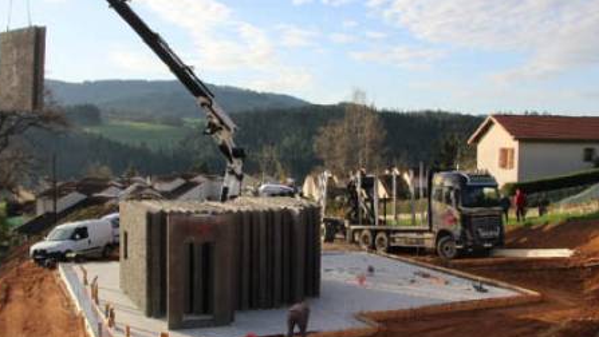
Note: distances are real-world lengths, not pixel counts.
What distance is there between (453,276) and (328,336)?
783cm

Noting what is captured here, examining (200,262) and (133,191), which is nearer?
(200,262)

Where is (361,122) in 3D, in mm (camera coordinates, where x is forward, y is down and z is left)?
(68621, -4743, -6316)

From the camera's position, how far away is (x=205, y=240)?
1398 cm

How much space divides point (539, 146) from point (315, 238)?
26.4m

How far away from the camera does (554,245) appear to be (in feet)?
77.4

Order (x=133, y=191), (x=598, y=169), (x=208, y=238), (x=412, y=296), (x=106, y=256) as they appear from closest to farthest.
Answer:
1. (x=208, y=238)
2. (x=412, y=296)
3. (x=106, y=256)
4. (x=598, y=169)
5. (x=133, y=191)

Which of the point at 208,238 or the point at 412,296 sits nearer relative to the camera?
the point at 208,238

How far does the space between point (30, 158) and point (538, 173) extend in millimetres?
30011

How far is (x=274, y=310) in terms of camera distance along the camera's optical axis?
626 inches

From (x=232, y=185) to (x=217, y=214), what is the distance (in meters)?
9.39

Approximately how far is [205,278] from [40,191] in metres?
59.4

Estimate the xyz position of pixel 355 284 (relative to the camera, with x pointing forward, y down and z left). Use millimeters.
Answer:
(18968, 3277, -1588)

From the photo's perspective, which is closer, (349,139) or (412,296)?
(412,296)

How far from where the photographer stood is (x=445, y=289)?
17.9 m

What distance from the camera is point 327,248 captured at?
2890 centimetres

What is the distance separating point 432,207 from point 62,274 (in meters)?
13.2

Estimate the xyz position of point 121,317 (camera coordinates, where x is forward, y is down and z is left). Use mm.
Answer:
(14693, 3290, 3925)

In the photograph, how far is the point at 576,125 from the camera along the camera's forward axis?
41485mm

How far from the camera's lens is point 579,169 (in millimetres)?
40330

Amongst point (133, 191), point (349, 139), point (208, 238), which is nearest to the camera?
point (208, 238)

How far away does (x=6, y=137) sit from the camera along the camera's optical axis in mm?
37729

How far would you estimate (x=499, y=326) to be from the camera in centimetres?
1437
